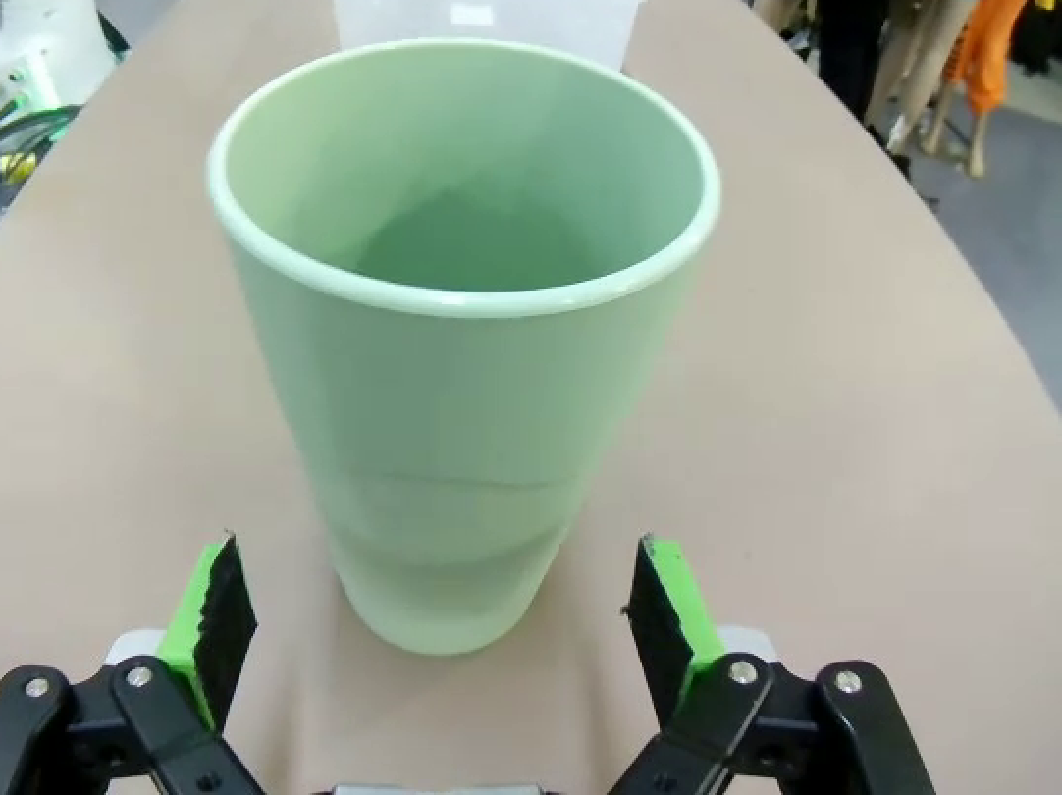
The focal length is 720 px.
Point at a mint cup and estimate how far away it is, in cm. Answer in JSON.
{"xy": [466, 224], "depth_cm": 17.5}
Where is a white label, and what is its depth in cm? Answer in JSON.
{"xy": [466, 14], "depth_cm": 43.3}
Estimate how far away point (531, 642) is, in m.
0.21
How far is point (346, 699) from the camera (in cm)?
20.1
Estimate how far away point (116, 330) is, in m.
0.31
